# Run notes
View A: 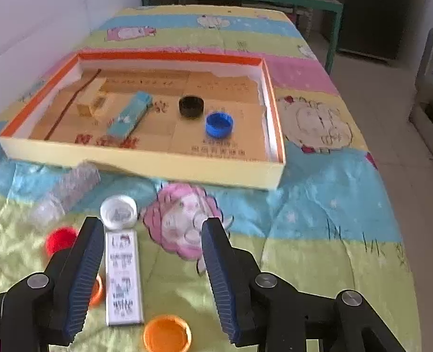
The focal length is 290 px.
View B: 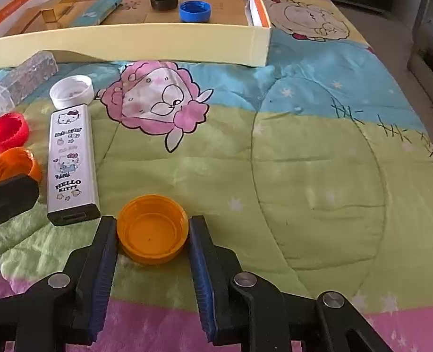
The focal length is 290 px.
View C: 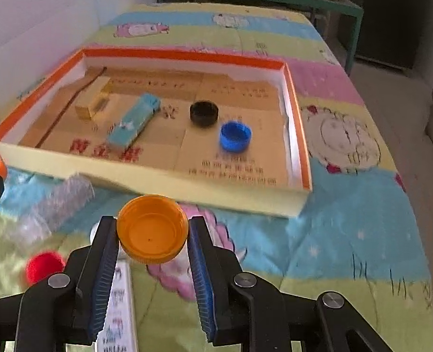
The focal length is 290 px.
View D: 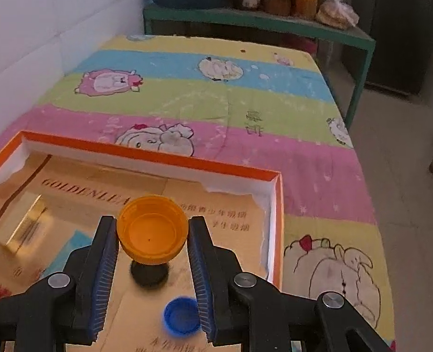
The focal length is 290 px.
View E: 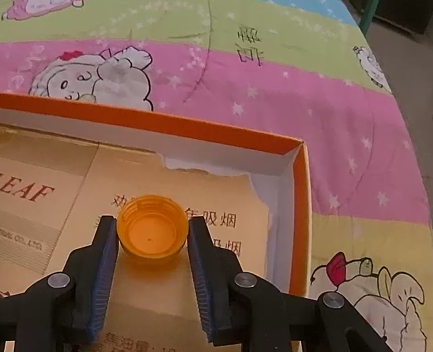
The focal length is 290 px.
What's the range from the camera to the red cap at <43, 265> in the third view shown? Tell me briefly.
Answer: 17 cm or so.
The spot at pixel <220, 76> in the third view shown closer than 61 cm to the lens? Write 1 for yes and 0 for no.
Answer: 1
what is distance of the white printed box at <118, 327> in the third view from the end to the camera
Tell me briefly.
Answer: It's about 15 cm away.
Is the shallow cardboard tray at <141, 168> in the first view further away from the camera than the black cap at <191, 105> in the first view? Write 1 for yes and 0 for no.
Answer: 0
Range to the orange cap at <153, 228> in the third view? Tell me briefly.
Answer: That's 12 cm.
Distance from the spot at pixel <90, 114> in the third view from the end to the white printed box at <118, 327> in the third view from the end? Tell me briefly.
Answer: 23 cm or so.
